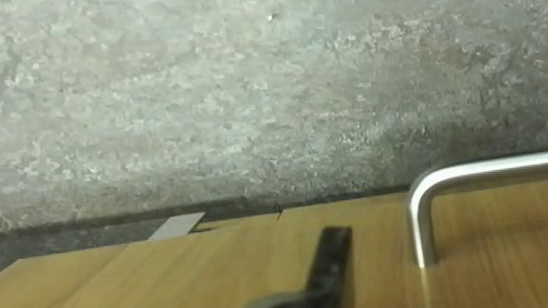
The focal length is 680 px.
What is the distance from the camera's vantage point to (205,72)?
101.1 cm

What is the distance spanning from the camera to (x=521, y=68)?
92.9 centimetres

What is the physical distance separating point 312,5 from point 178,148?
0.289m

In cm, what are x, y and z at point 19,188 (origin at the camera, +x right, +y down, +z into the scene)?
(-37.0, 5.2, 109.7)

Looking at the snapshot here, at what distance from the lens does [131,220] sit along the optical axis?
3.535 feet

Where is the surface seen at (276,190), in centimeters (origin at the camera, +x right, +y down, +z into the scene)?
(0.5, 5.6, 103.1)

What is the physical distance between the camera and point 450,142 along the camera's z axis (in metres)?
0.971

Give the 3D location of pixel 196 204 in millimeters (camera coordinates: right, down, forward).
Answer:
(-112, 77, 1056)

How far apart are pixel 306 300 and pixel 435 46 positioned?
0.868 meters

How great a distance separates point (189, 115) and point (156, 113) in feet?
0.154

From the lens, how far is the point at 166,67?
101.9 cm

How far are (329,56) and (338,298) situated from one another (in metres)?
0.867

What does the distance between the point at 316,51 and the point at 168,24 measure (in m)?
0.211

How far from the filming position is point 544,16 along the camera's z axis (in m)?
0.906

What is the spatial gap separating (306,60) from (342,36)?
0.062 meters

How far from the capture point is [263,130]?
1.015 m

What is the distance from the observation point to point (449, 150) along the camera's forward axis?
38.34 inches

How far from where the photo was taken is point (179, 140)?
103.9cm
